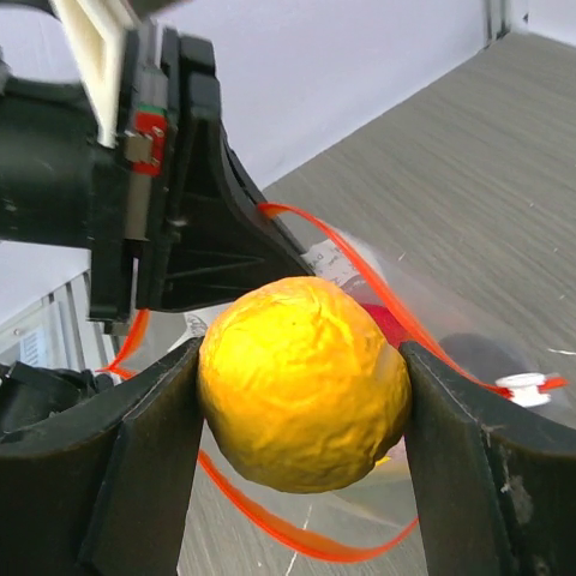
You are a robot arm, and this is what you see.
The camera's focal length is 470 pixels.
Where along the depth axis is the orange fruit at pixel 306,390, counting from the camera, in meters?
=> 0.103 meters
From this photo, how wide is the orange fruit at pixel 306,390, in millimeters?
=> 48 millimeters
